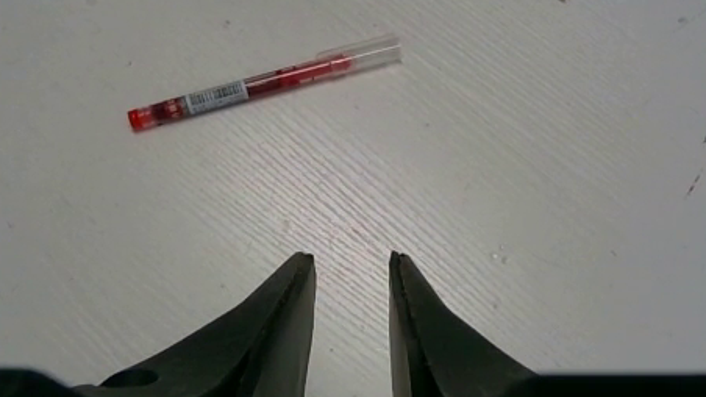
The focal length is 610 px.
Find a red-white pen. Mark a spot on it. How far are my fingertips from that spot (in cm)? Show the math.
Where the fingertips would meet: pixel (350, 269), depth ≈ 14.9 cm
Red-white pen: pixel (378, 52), depth ≈ 32.4 cm
Forward = object depth - fingertip depth = 32.4 - 14.9 = 17.5 cm
Right of the fingertips ≈ 0.7 cm
Down from the fingertips ≈ -9.6 cm
Distance = √(forward² + right² + down²) = √(17.5² + 0.7² + (-9.6)²) = 20.0 cm
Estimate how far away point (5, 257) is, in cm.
27.7
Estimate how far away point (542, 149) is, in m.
0.32
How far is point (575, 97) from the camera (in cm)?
33.1
